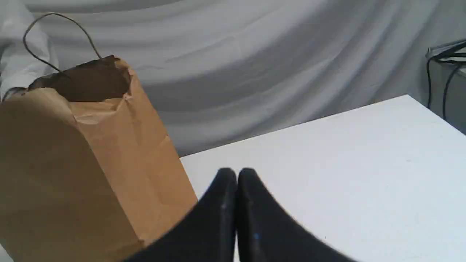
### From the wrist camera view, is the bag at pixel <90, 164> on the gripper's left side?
yes

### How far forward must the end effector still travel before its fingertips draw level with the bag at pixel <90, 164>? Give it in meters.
0.199 meters

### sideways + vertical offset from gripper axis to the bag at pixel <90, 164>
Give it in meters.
left: 0.146 meters, down: 0.094 meters

